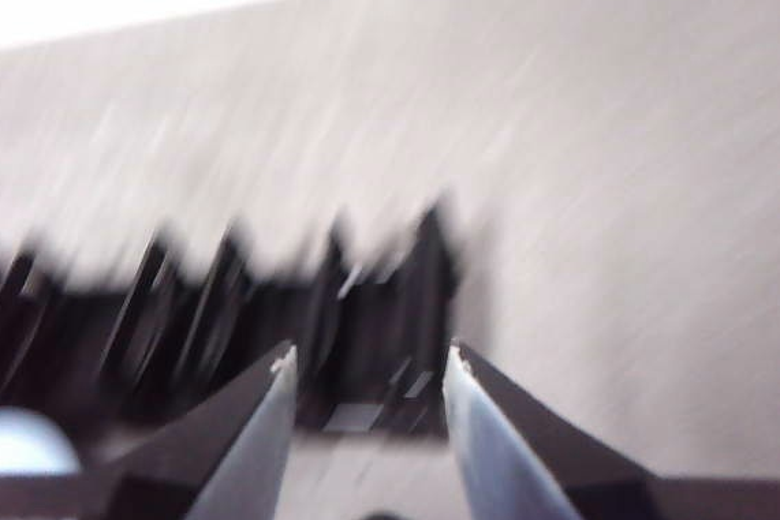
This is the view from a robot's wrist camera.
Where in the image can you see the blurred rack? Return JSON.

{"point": [200, 324]}

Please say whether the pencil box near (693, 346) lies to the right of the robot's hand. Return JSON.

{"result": null}

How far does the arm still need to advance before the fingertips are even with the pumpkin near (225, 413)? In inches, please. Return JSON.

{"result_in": null}

